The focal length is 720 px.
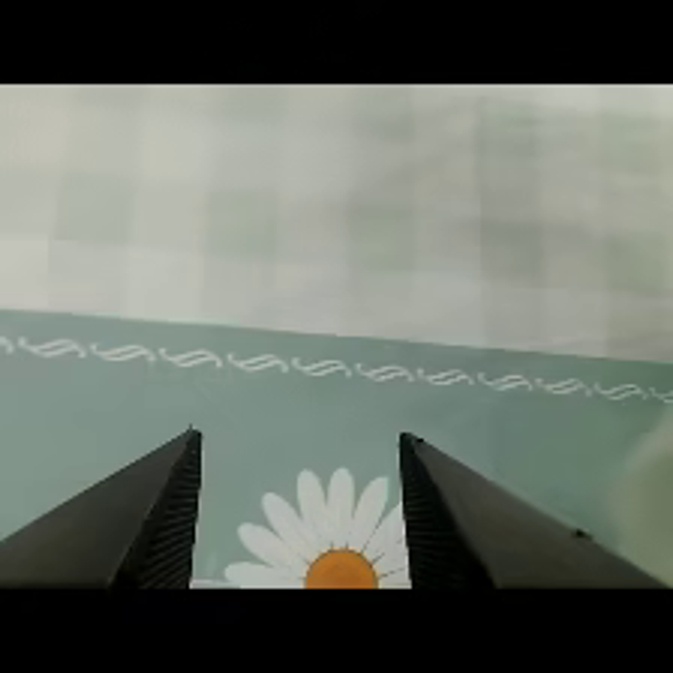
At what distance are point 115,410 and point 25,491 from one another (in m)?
0.056

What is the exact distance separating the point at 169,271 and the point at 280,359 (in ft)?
0.242

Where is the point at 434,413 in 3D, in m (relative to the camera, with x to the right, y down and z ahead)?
(0.065, 0.035, 0.388)

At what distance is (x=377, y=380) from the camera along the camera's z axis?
1.267 ft

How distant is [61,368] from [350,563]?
0.175 metres

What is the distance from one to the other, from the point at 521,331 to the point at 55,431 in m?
0.253

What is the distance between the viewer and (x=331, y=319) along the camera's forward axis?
38.8 centimetres

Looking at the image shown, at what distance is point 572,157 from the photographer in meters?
0.431

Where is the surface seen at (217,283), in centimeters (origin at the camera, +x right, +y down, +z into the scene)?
(-5.0, -3.4, 38.0)

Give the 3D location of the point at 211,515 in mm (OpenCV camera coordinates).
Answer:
(-50, 83, 358)

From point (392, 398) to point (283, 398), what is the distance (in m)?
0.058

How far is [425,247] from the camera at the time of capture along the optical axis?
15.91 inches

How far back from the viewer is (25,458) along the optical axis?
349mm

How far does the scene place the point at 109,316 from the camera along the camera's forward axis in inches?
14.48

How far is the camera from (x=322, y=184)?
0.400 metres

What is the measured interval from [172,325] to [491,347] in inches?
6.85

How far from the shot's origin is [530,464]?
1.287 feet

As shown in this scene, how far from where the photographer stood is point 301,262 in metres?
0.390
